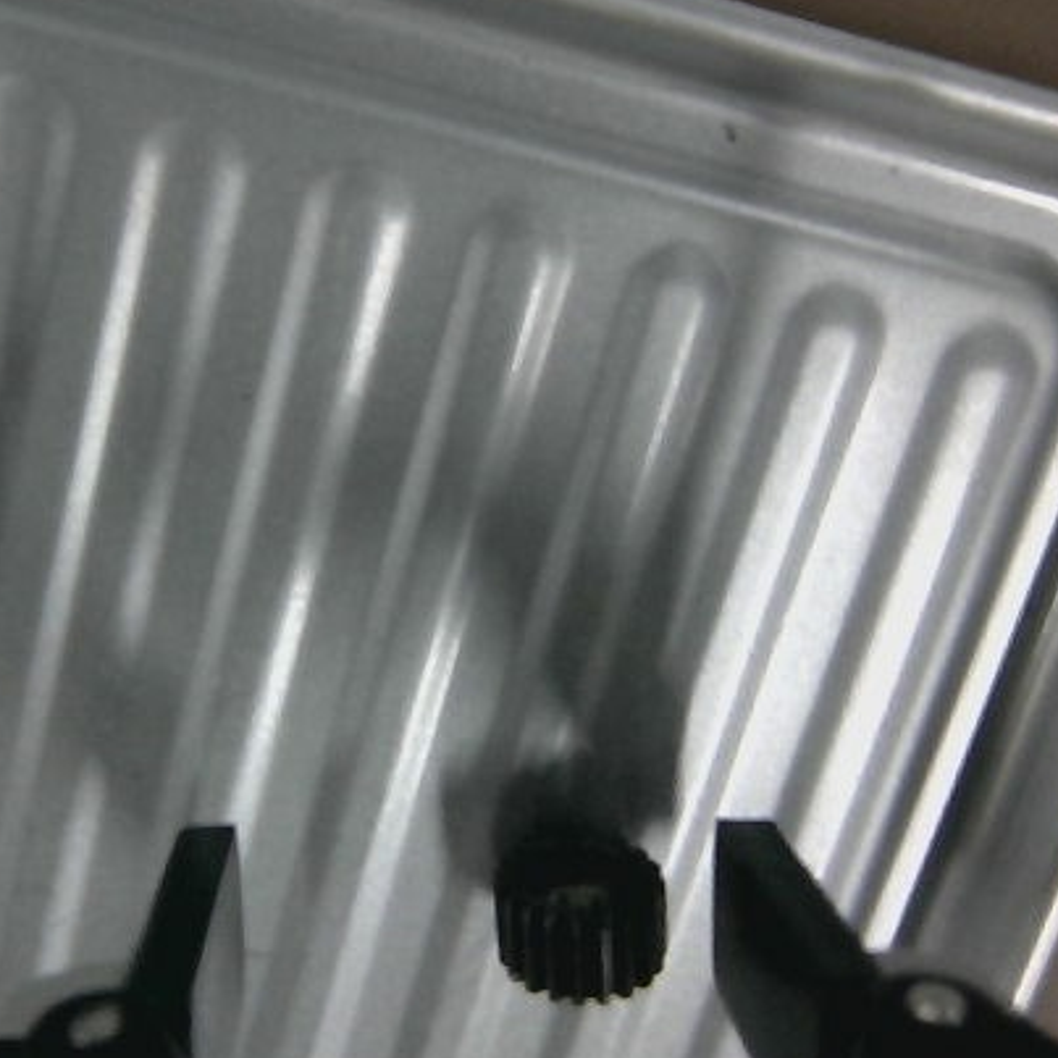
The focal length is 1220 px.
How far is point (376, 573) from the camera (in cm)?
15.6
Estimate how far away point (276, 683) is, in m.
0.159
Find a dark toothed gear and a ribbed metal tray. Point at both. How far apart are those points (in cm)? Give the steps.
Dark toothed gear: at (578, 896), depth ≈ 15.0 cm
Ribbed metal tray: at (182, 337), depth ≈ 14.9 cm
Gap across the image ≈ 8.4 cm
Depth gap = 15.0 - 14.9 = 0.1 cm
Straight-line distance = sqrt(gap across the image^2 + depth gap^2) = sqrt(8.4^2 + 0.1^2) = 8.4 cm
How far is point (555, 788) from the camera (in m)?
0.163
